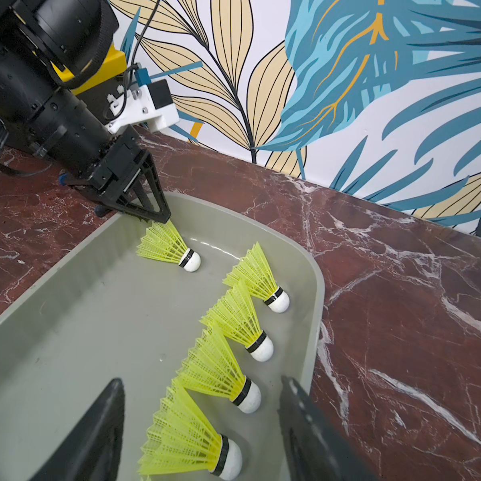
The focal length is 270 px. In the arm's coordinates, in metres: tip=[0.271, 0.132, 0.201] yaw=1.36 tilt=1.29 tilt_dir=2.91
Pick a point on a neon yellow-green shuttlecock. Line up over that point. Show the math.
Neon yellow-green shuttlecock: pixel (254, 271)
Spot straight below the gripper: (182, 475)
Offset right in the image ≈ 0.072 m
Offset up in the image ≈ 0.173 m
Image right, in the arm's axes = (cos(yaw), sin(yaw)) = (cos(1.36), sin(1.36)) = (0.209, 0.978)
Image up, in the arm's axes = (-sin(yaw), cos(yaw)) = (-0.978, 0.209)
Move = offset right × image right + offset up × image up = 0.072 × (0.209, 0.978) + 0.173 × (-0.978, 0.209) = (-0.154, 0.107) m
Goal = tip + move = (0.271, 0.132) + (-0.154, 0.107) = (0.117, 0.239) m
Distance to move = √((-0.154)² + 0.107²) = 0.188 m
Lined up before the move (within 0.02 m)? 0.188 ≥ 0.02, so no
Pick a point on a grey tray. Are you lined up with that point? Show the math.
Grey tray: pixel (104, 319)
Spot straight below the gripper: (182, 475)
Offset right in the image ≈ -0.096 m
Offset up in the image ≈ 0.132 m
Image right, in the arm's axes = (cos(yaw), sin(yaw)) = (cos(1.36), sin(1.36)) = (0.209, 0.978)
Image up, in the arm's axes = (-sin(yaw), cos(yaw)) = (-0.978, 0.209)
Move = offset right × image right + offset up × image up = -0.096 × (0.209, 0.978) + 0.132 × (-0.978, 0.209) = (-0.149, -0.066) m
Goal = tip + move = (0.271, 0.132) + (-0.149, -0.066) = (0.122, 0.066) m
Distance to move = √((-0.149)² + (-0.066)²) = 0.163 m
Lined up (within 0.02 m)? 0.163 ≥ 0.02, so no
